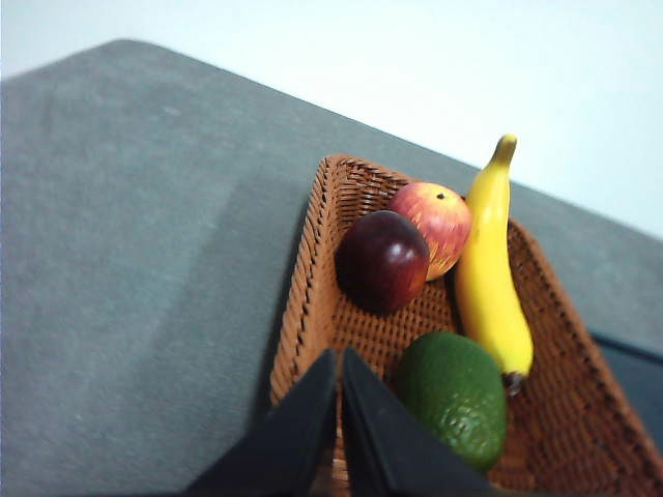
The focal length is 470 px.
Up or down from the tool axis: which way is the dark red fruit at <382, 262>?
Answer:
In the end effector's frame, pointing straight at the dark red fruit at <382, 262> requires the gripper to move down.
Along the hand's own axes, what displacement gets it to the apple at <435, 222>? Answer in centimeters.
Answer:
The fingertips will meet the apple at <435, 222> after a gripper-frame move of 6.9 cm to the right, 3.0 cm down and 22.1 cm forward.
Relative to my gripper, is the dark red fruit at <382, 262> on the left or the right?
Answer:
Should be right.
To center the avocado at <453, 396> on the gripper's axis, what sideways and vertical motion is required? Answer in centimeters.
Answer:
The alignment correction needed for the avocado at <453, 396> in the end effector's frame is 5.2 cm to the right and 7.0 cm down.
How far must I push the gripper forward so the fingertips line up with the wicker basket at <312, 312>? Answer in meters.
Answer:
Roughly 0.092 m.
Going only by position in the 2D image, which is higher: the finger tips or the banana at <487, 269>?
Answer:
In the 2D image, the banana at <487, 269> appears higher than the finger tips.
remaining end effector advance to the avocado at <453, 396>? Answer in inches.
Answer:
Roughly 3.0 in ahead of the tips.
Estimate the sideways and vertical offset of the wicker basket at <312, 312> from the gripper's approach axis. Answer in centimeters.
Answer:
To line the gripper up with the wicker basket at <312, 312> in its own frame, it should move 1.4 cm to the left and 3.4 cm down.
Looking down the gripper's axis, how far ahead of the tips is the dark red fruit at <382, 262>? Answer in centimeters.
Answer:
Still 17.0 cm.
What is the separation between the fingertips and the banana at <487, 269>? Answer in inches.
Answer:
Roughly 9.8 in.
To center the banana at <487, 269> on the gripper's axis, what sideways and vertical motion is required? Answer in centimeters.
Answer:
In the gripper's own frame, pointing the fingers straight at the banana at <487, 269> calls for a shift of 10.8 cm to the right and 6.5 cm down.
